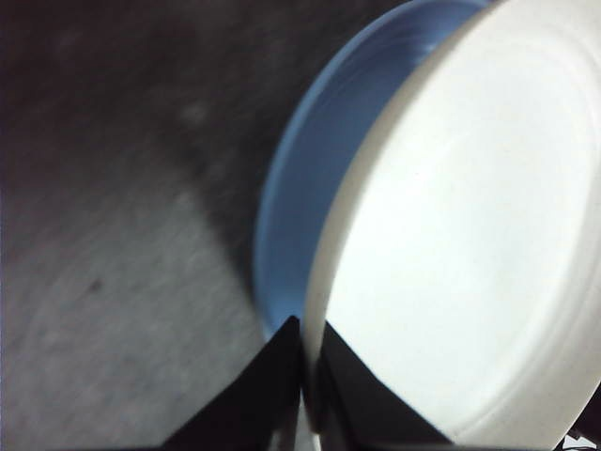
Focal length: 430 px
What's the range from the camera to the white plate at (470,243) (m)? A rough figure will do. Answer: I'd estimate 0.16 m.
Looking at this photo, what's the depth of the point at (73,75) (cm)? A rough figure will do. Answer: Depth: 14 cm.
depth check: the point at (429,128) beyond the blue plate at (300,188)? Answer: no
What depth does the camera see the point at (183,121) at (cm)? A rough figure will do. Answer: Approximately 16 cm.
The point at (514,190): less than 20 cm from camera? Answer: yes
